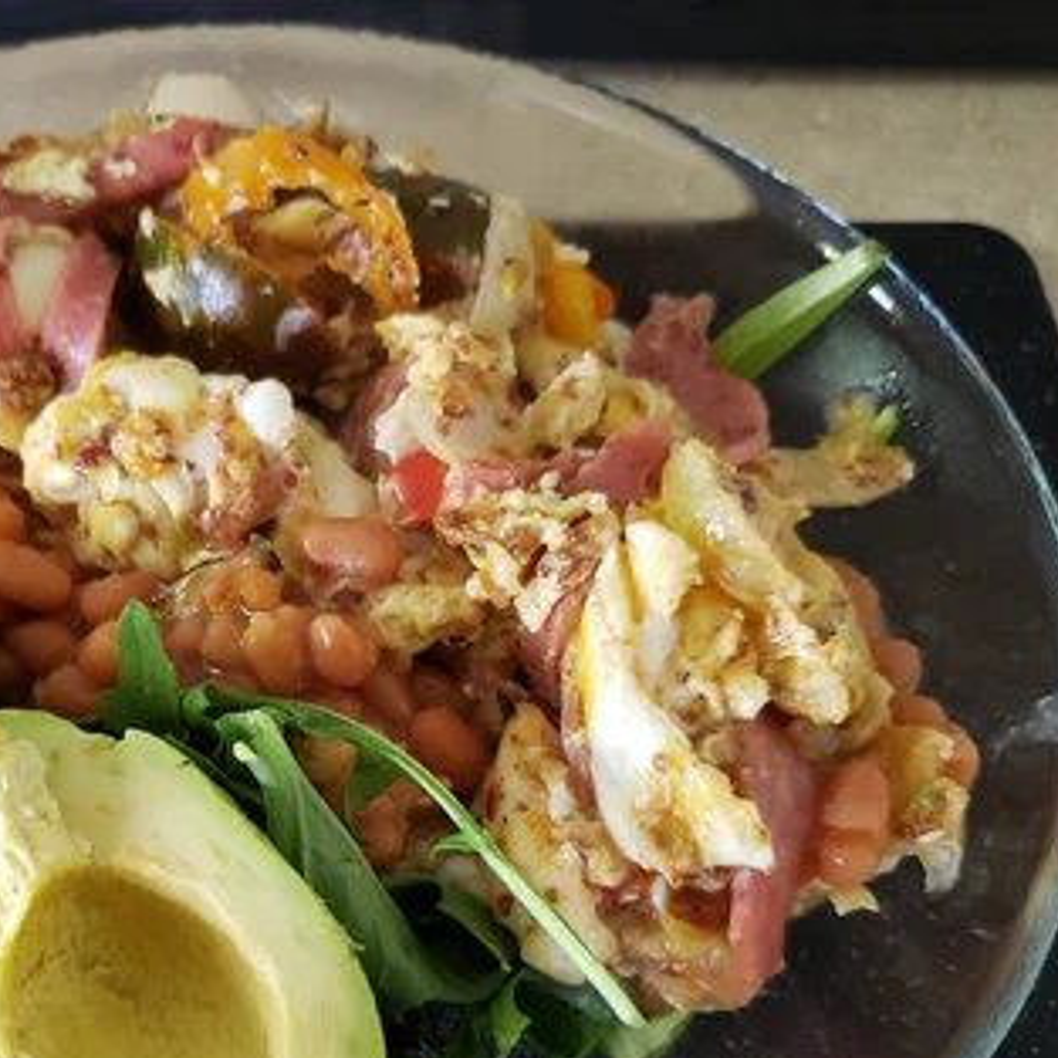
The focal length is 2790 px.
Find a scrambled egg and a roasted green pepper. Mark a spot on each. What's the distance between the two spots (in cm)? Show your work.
Scrambled egg: at (708, 667), depth ≈ 43.3 cm
Roasted green pepper: at (228, 305), depth ≈ 48.7 cm
Offset across the image ≈ 9.9 cm
Depth offset = 48.7 - 43.3 = 5.4 cm
Straight-line distance = sqrt(offset across the image^2 + depth offset^2) = sqrt(9.9^2 + 5.4^2) = 11.3 cm
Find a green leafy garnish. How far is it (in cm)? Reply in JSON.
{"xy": [397, 917], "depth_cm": 43.2}
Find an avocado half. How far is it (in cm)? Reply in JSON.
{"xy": [116, 992], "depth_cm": 43.0}
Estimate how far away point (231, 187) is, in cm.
48.7
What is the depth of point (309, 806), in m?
0.423
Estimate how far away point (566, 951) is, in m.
0.431
